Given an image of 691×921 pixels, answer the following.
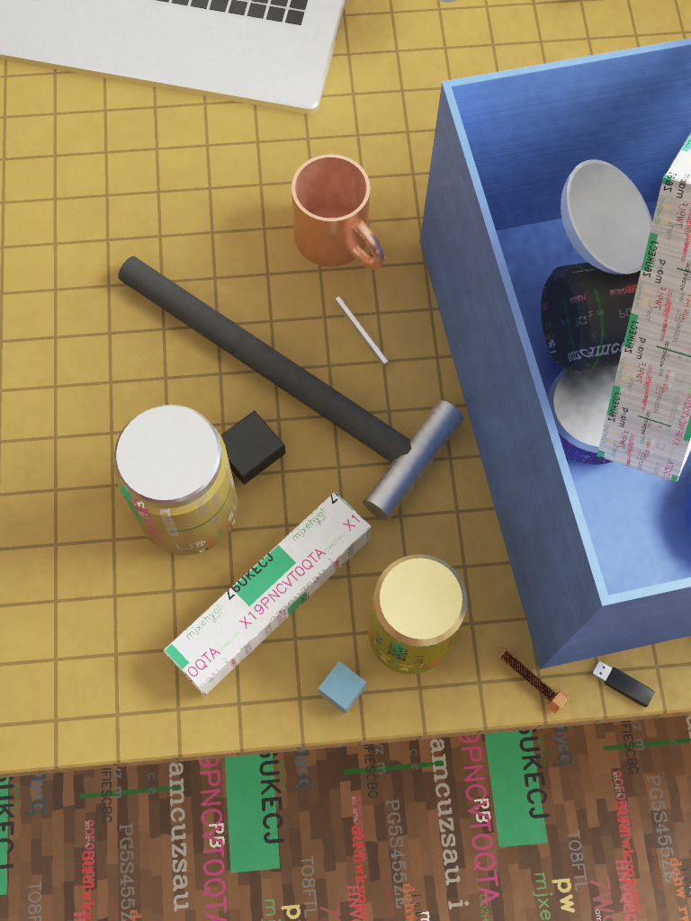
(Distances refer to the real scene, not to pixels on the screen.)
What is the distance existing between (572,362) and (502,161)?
17.7 centimetres

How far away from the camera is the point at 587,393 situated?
943 mm

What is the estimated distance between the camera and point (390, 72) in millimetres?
1101

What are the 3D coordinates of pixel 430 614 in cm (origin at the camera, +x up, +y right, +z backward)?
(-10.8, 5.9, -79.1)

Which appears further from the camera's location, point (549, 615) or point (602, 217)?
point (602, 217)

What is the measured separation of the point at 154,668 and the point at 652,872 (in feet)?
3.245

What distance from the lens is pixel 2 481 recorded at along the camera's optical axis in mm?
950

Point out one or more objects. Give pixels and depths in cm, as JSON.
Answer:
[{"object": "jar", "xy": [176, 478], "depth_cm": 81.3}, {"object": "bolt", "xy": [536, 683], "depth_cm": 88.5}]

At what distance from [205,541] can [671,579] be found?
379mm

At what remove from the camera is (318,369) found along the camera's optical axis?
0.989m

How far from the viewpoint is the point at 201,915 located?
1.558m

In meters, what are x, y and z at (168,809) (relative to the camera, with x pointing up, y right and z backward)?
(-0.495, -0.250, -1.605)

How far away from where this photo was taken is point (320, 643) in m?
0.905

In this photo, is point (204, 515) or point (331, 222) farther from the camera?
point (331, 222)

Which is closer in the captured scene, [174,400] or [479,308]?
[479,308]

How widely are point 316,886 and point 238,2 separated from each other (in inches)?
44.85

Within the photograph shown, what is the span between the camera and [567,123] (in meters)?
0.904

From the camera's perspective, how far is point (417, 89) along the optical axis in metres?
1.094
